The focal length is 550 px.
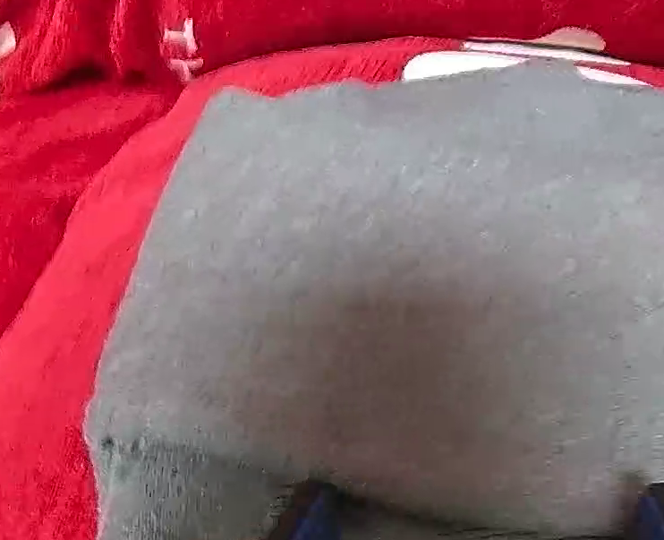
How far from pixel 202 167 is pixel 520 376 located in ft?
0.456

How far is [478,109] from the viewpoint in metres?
0.227

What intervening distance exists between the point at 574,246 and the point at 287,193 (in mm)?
97

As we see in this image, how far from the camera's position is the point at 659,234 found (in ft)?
0.539

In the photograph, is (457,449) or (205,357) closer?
(457,449)

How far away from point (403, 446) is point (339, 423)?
16mm

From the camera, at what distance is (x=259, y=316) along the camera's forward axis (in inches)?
5.87

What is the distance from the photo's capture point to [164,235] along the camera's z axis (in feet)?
0.591

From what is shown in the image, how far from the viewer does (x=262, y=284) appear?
0.519 feet

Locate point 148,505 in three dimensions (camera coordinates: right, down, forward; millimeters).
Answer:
(-48, 54, 123)

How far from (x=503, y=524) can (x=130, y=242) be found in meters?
0.186

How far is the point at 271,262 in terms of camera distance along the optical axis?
0.164 meters

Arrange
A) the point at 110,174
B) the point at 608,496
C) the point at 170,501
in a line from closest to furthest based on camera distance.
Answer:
1. the point at 608,496
2. the point at 170,501
3. the point at 110,174

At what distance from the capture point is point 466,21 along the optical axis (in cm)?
28.9

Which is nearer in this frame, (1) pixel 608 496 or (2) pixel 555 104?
(1) pixel 608 496

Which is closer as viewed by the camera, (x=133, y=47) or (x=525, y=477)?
(x=525, y=477)

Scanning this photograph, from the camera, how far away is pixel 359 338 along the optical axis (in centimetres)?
14.1

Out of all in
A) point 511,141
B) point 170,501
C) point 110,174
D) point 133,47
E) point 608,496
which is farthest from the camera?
point 133,47

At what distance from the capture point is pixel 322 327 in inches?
5.70

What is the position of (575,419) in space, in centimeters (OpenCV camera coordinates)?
(5.6, 3.5, 11.6)

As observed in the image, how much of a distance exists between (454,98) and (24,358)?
0.214 metres

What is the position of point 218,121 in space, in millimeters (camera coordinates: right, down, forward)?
(-49, -61, 220)
